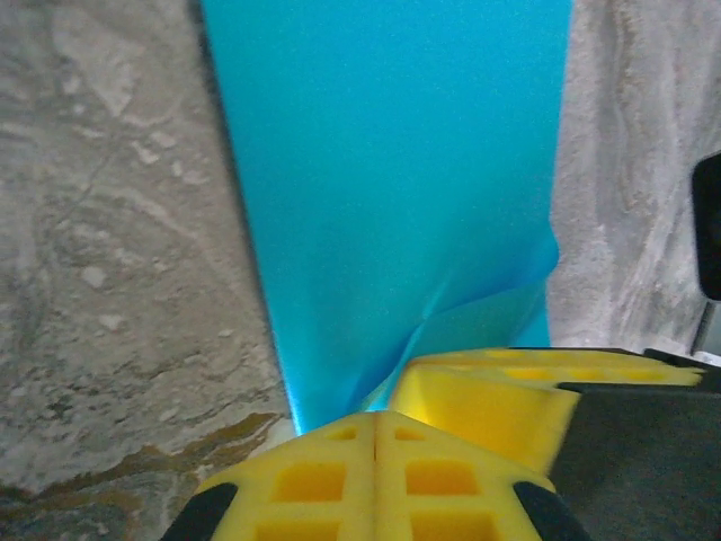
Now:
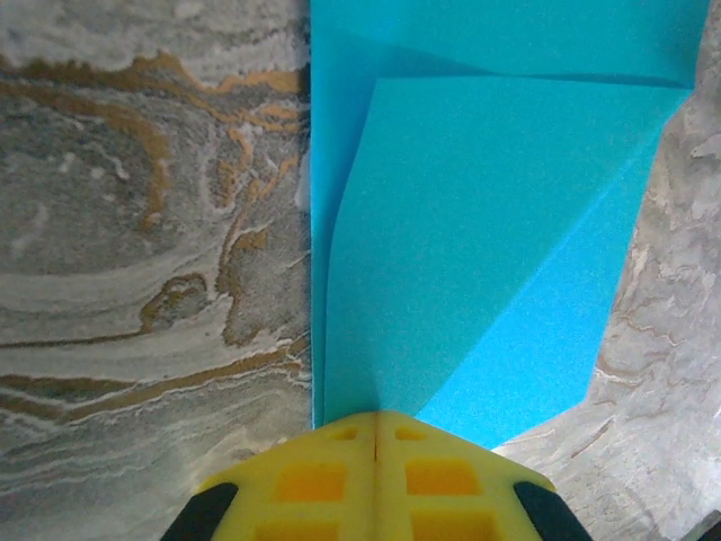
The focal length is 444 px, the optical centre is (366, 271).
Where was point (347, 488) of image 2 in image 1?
on the gripper
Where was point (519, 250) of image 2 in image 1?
hidden
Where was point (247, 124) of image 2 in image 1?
[201, 466]
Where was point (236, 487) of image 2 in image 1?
on the gripper
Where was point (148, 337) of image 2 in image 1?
out of view
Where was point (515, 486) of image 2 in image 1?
on the gripper
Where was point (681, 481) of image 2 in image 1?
out of view
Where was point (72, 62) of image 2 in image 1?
[78, 475]
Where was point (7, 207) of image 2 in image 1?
out of view
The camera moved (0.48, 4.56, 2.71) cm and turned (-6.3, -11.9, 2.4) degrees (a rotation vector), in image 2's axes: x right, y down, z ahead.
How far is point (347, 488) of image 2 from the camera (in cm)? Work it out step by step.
Same point in image 1: it moves with the camera, so can't triangulate
Estimated depth: about 6.2 cm
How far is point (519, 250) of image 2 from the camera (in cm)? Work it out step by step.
Same point in image 1: hidden, so can't triangulate
Estimated depth: about 9.8 cm
